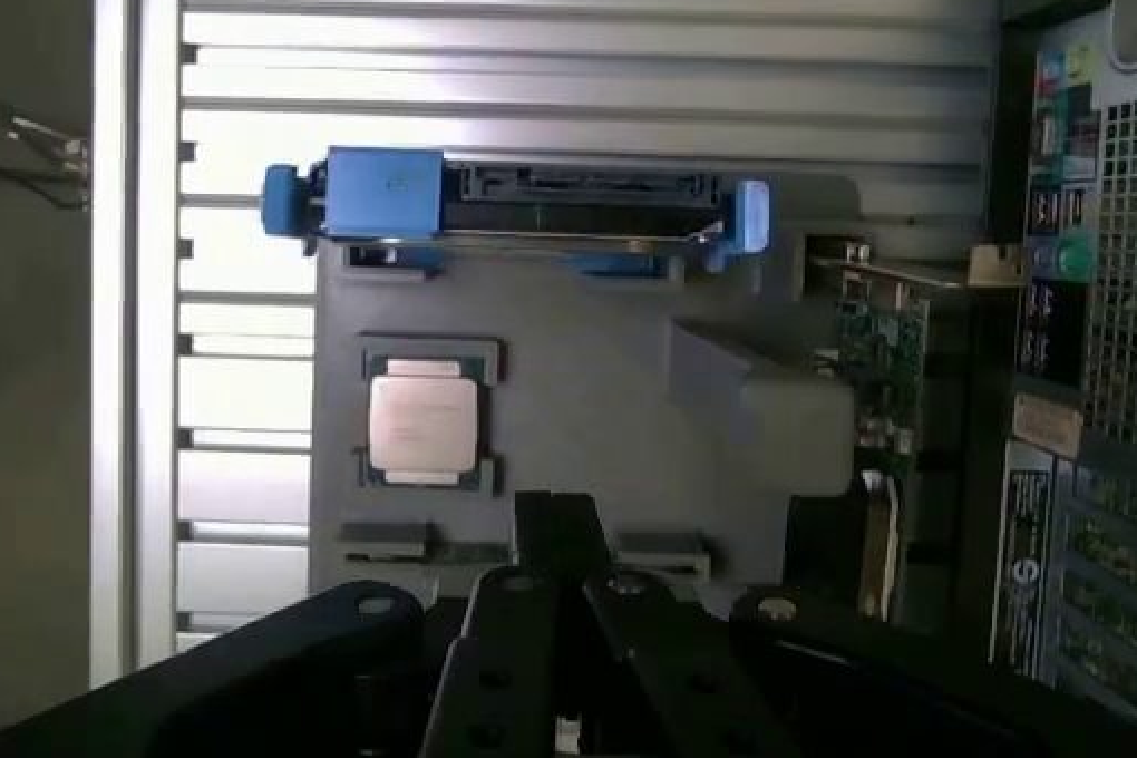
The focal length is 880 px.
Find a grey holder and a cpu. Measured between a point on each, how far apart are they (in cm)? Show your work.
Grey holder: at (616, 444), depth ≈ 35.7 cm
Cpu: at (429, 415), depth ≈ 34.4 cm
Offset across the image ≈ 7.7 cm
Depth offset = 35.7 - 34.4 = 1.3 cm
Straight-line distance = sqrt(offset across the image^2 + depth offset^2) = sqrt(7.7^2 + 1.3^2) = 7.8 cm
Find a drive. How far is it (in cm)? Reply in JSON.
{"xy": [525, 206], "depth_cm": 20.5}
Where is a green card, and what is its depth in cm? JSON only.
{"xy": [875, 368], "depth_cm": 30.0}
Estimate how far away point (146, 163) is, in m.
0.366
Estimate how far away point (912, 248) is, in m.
0.359
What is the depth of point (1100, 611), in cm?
31.4
